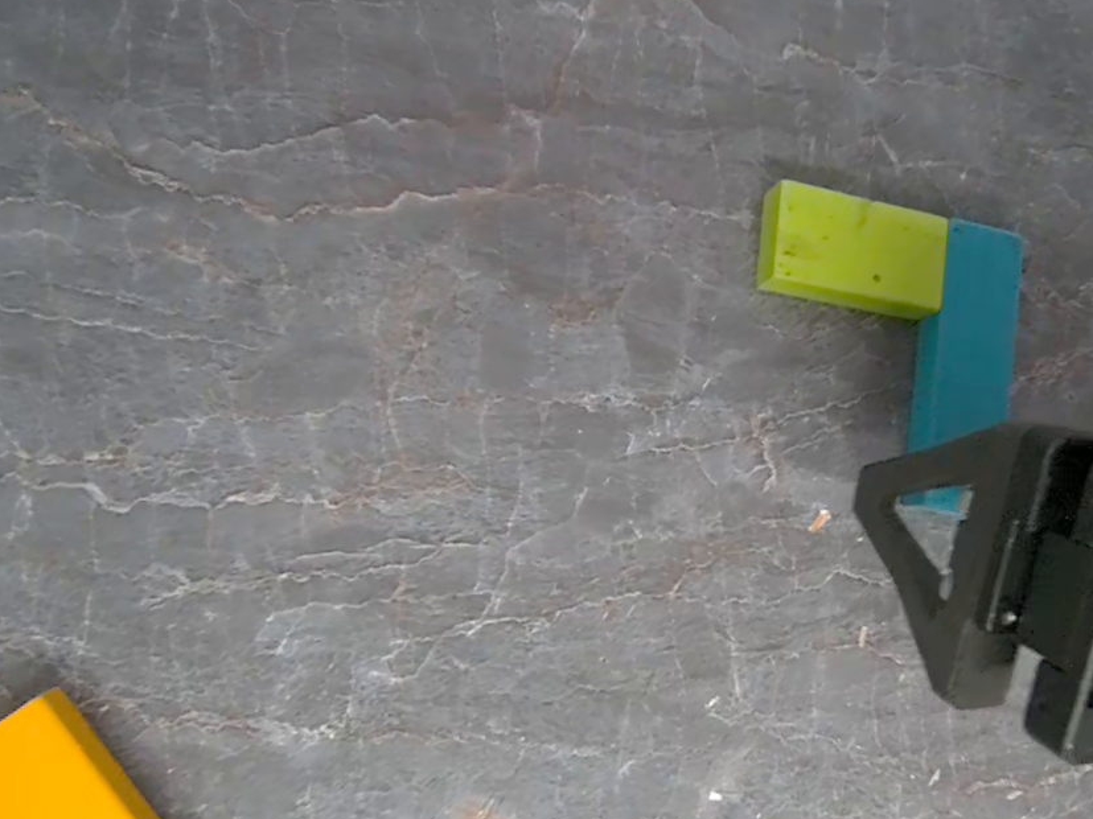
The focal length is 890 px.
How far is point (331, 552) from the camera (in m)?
0.252
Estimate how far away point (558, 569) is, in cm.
26.9
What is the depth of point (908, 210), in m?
0.287
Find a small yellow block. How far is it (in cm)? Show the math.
Position in the image: (857, 252)
Edges: (843, 304), (863, 199)
Size in the image = √((863 − 843)² + (304 − 199)²) = 107 px
Actual size ≈ 3.3 cm
Distance from the camera = focal length × actual size ÷ size in the image = 890 × 3.3 ÷ 107 = 27.4 cm
